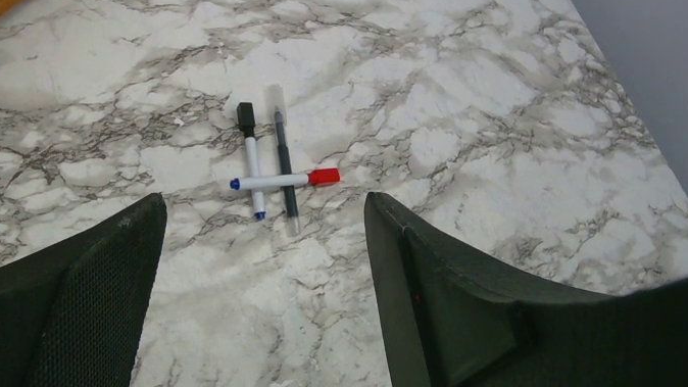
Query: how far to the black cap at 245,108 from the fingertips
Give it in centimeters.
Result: 25.1 cm
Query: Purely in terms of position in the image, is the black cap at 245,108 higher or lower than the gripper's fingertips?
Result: higher
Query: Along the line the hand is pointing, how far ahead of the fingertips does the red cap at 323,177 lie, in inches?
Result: 5.8 in
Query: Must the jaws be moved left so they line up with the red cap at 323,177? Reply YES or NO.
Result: NO
